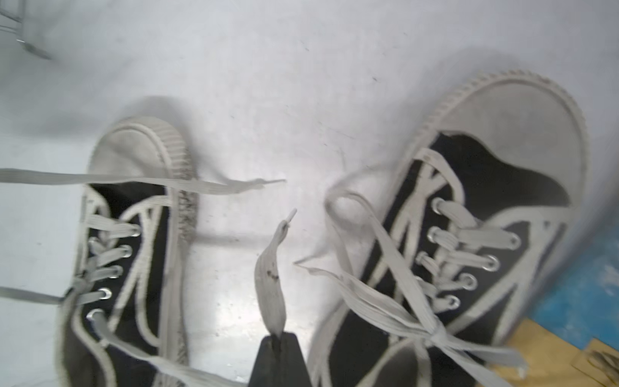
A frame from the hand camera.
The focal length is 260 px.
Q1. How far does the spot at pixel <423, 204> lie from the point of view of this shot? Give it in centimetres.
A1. 16.8 centimetres

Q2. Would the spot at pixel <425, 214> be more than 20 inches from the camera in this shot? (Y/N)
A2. N

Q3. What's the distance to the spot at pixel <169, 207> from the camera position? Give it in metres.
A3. 0.177 metres

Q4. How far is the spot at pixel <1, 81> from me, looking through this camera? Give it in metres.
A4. 0.233 metres

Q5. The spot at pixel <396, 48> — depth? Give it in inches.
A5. 7.7 inches

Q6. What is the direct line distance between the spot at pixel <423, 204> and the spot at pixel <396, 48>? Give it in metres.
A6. 0.107 metres

